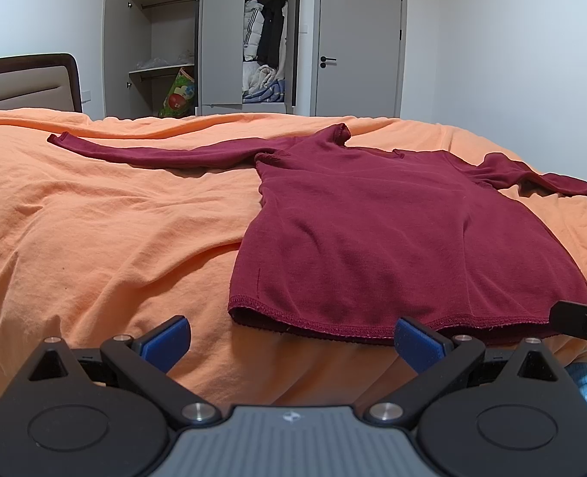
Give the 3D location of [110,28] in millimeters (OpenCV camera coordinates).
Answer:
(-1704, -1946, 2141)

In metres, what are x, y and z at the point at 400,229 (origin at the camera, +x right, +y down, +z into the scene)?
(0.097, -0.008, 0.282)

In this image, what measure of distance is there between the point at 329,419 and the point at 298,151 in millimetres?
468

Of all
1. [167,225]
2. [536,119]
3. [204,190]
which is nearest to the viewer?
[167,225]

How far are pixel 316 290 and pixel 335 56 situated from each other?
9.738ft

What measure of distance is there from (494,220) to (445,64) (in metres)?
2.891

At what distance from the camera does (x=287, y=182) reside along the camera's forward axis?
367mm

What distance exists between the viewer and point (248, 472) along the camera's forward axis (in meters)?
0.045

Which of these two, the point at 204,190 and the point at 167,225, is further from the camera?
the point at 204,190

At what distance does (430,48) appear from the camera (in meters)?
2.521

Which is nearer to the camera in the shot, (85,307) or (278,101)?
(85,307)

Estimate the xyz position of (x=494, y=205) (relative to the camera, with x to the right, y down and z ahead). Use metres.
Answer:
(0.259, -0.042, 0.354)

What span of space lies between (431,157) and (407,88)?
8.779ft

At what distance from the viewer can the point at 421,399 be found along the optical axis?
64 millimetres

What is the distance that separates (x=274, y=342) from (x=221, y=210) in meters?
0.149

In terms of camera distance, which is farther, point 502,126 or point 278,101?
point 278,101

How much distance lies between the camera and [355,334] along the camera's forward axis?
0.689ft

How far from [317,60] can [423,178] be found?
272.0 centimetres

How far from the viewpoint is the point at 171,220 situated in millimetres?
272

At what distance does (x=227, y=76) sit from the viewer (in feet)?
8.747

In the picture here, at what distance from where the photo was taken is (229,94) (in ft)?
9.002

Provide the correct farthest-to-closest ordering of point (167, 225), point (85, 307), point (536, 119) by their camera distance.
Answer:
1. point (536, 119)
2. point (167, 225)
3. point (85, 307)

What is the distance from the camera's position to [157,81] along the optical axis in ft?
9.881
